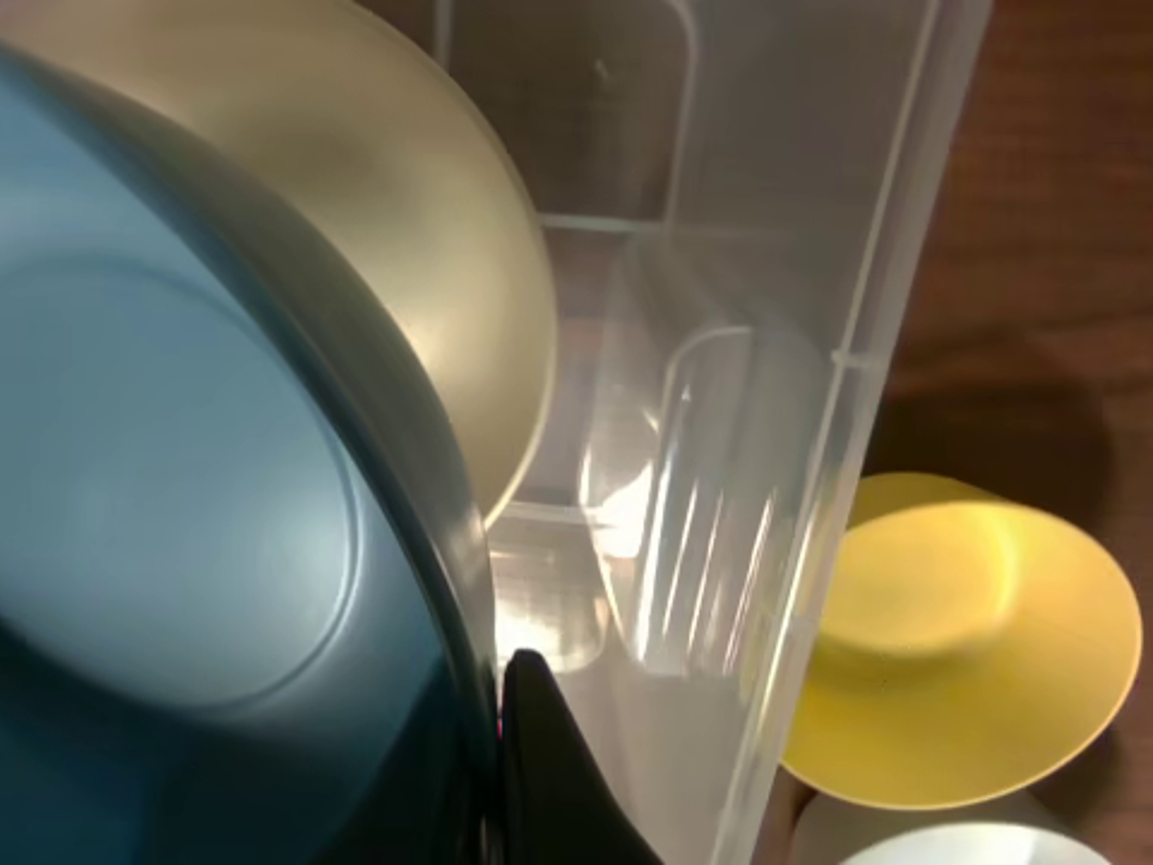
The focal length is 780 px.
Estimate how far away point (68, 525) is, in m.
0.139
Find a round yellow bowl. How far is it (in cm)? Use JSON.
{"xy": [981, 633], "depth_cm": 28.3}
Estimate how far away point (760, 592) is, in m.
0.295
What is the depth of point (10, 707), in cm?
14.6
